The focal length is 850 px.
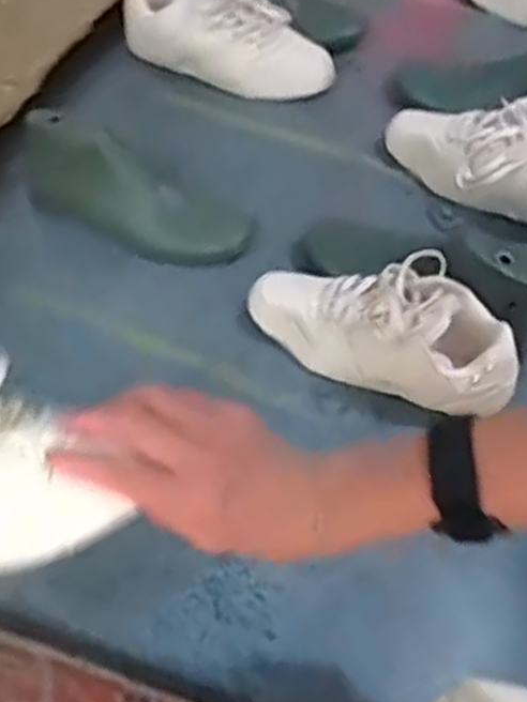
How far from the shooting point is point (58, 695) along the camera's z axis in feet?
1.941

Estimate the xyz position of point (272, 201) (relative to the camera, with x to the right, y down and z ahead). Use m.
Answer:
(0.011, -0.179, 1.045)

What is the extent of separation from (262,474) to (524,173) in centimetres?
60.6

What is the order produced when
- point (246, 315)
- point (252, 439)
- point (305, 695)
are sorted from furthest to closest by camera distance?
point (246, 315) → point (305, 695) → point (252, 439)

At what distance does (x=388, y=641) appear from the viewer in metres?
0.688

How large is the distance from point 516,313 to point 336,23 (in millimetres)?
526

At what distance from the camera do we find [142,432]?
449 millimetres

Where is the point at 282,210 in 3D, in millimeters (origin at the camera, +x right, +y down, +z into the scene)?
(23, -168, 1041)

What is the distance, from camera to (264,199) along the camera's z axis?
1049 mm

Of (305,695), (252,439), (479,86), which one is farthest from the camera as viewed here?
(479,86)

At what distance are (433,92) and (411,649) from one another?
68.9cm

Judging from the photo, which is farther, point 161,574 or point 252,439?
point 161,574

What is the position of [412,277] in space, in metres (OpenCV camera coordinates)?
(0.142, -0.069, 0.813)

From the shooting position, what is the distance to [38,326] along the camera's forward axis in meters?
0.874

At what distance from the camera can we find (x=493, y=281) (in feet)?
2.666

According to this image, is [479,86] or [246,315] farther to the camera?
[479,86]

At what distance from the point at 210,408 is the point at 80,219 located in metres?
0.539

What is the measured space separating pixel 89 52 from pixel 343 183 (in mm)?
369

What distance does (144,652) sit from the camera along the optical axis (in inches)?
25.87

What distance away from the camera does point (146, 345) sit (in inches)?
33.38

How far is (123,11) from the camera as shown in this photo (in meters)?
1.102

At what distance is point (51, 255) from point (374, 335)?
36.7 cm
